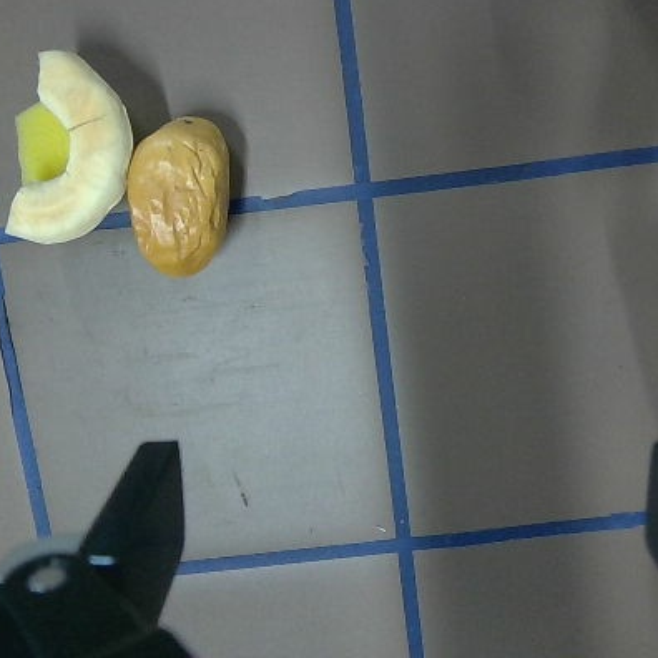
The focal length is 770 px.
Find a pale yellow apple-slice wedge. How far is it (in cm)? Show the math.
Position in the image: (52, 210)
Opposite edges: (62, 242), (84, 62)
Size in the image = √((84 - 62)² + (242 - 62)²) = 181 px
True size ≈ 9.7 cm
Distance = focal length × true size / size in the image = 770 × 9.7 / 181 = 41.3 cm
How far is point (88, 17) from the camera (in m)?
0.46
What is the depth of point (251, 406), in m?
0.48
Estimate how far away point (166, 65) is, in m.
0.46
